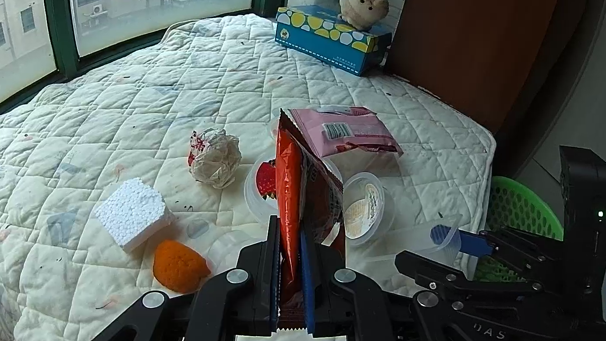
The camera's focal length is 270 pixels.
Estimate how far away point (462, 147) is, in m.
0.390
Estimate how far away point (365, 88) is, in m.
0.485
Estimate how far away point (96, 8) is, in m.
0.412
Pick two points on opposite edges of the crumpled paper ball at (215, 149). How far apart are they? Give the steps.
True span ≈ 5.8 cm
Endpoints: (211, 186), (218, 129)
Span in the image = √((218 - 211)² + (186 - 129)²) = 57 px
